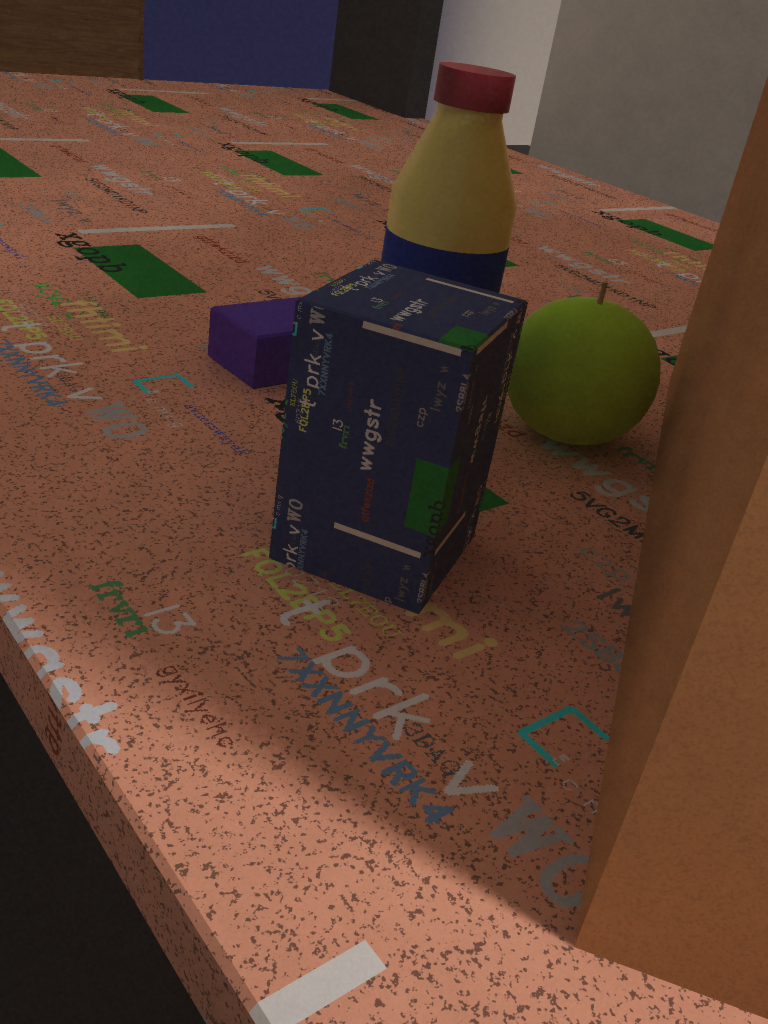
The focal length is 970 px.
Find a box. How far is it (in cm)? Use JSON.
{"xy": [390, 428], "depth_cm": 30.3}
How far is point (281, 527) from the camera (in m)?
0.337
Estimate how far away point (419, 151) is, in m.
0.380
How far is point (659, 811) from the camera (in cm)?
20.1
